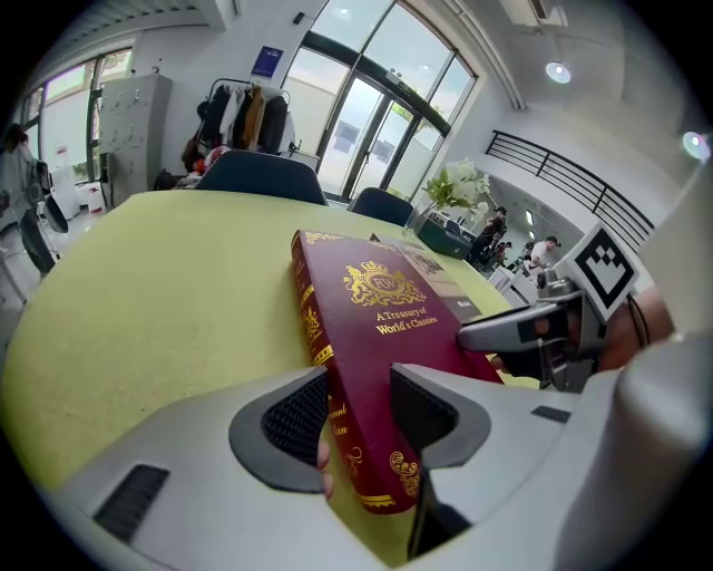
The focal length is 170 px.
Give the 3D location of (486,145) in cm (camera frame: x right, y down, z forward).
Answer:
(342.0, -367.6, 309.6)

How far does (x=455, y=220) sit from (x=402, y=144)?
6.516ft

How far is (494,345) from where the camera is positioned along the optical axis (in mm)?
130

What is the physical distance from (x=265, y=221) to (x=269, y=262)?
0.432 feet

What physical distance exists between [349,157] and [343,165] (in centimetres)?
18.7

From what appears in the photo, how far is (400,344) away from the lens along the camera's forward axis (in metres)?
0.13

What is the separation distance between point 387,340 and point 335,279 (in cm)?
7.5

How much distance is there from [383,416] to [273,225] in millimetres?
329

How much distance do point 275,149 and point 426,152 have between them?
330.1cm

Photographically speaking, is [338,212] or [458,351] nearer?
[458,351]

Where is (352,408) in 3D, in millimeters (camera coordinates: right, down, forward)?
(-3, 72, 82)

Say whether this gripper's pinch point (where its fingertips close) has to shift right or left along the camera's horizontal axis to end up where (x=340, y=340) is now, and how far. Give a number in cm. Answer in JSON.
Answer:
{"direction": "left", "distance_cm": 2.1}

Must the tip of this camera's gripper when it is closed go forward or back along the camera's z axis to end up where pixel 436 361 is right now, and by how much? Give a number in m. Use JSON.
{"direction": "forward", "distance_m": 0.026}

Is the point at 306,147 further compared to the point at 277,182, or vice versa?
the point at 306,147

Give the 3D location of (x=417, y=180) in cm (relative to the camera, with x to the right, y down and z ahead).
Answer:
(144.0, -252.3, 365.7)

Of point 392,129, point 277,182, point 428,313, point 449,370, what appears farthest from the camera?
point 392,129

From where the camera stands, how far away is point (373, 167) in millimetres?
3116

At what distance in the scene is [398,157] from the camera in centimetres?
309.2

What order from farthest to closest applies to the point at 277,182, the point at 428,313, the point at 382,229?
the point at 382,229, the point at 277,182, the point at 428,313

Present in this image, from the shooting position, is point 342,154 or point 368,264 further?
point 342,154

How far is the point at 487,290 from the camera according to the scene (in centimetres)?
53.1

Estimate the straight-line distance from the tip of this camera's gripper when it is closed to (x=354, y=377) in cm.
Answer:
1.8

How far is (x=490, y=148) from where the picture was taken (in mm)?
3099

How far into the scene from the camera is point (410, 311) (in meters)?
0.17

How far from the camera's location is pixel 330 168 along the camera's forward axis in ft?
9.33

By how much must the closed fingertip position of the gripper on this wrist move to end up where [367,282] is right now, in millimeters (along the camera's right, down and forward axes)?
(1, -53, 68)

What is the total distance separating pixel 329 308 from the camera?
133 millimetres
